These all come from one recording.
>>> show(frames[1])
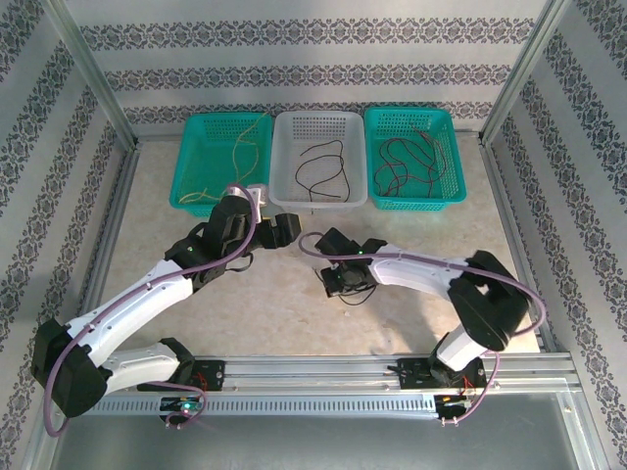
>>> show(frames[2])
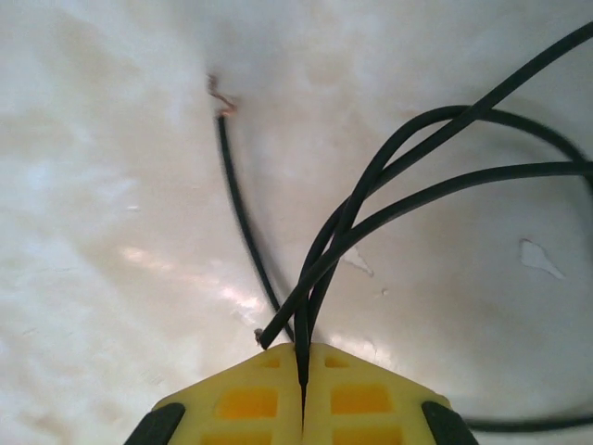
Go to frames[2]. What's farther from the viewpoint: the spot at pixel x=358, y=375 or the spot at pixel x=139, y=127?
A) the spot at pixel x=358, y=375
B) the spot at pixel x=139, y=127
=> B)
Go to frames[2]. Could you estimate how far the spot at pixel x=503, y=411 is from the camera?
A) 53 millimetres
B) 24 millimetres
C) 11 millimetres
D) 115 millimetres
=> D)
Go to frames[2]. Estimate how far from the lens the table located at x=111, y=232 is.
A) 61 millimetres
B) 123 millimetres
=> B)
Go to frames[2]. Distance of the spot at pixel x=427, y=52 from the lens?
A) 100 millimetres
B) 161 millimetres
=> A)
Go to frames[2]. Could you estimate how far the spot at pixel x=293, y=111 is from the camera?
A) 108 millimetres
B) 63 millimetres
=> A)
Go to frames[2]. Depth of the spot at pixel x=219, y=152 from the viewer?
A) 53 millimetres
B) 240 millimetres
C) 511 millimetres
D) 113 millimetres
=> D)
